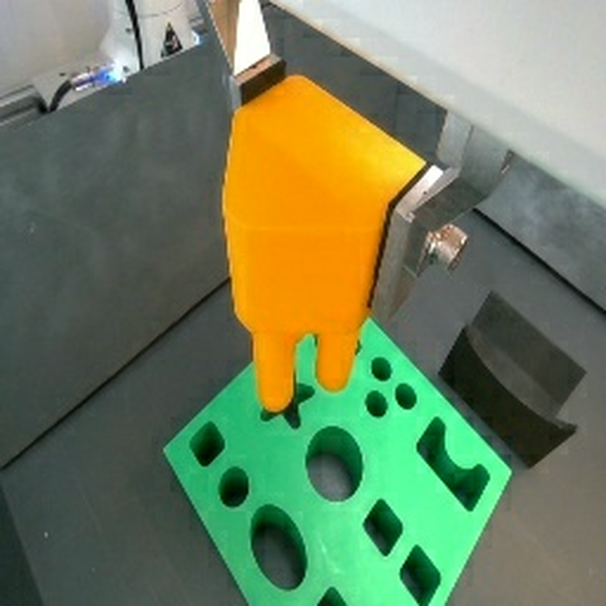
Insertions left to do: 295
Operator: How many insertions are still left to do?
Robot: 295 insertions
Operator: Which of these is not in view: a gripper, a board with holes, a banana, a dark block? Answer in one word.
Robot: Banana
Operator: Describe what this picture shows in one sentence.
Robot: A gripper holds an orange piece with two rounded prongs above a green board with holes of various shapes, with a dark curved block lying on the grey surface nearby.
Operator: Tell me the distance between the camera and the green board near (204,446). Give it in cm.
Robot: 35.8 cm
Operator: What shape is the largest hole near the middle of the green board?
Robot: It is a rounded oval.
